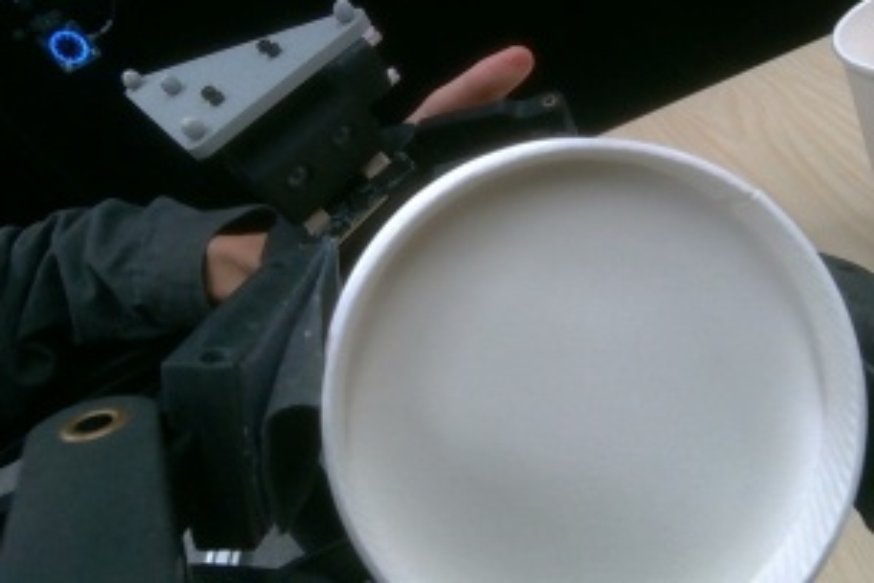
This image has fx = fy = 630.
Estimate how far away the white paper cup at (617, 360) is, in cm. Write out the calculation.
Physical span ≈ 6.4 cm
Endpoints: (326, 360), (861, 360)
Apparent span = 861 - 326 = 535 px
Depth = focal length * physical span / apparent span = 630 * 6.4 / 535 = 7.5 cm
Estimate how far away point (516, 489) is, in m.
0.079
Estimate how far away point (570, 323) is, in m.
0.082
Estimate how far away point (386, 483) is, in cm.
7.6
